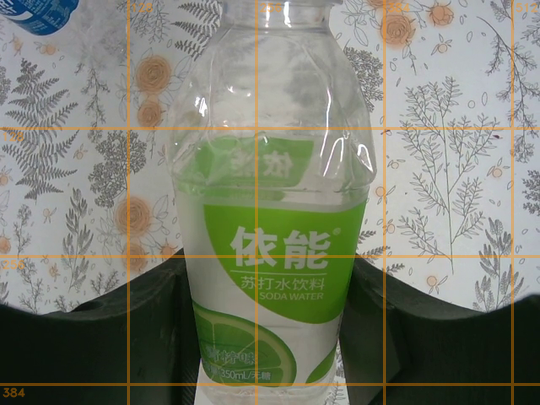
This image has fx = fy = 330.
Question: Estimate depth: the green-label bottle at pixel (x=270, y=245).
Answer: Estimated at 8.8 cm.

